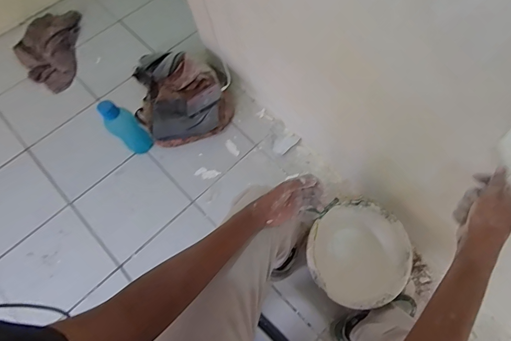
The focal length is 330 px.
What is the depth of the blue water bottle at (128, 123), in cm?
118.4
